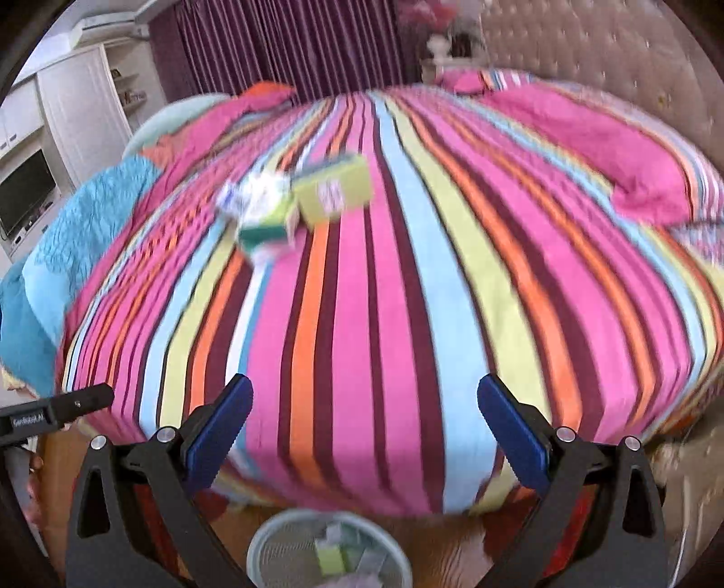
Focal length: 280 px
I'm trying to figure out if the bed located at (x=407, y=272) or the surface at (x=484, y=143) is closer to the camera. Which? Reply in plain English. Closer: the bed located at (x=407, y=272)
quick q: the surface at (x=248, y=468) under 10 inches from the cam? yes
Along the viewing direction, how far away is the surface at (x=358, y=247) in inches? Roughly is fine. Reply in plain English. It's roughly 10 inches from the lens.
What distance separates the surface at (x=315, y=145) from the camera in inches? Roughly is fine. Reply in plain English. It's about 20 inches away.
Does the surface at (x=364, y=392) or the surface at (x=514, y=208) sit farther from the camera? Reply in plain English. The surface at (x=514, y=208) sits farther back.
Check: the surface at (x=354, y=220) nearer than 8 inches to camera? no
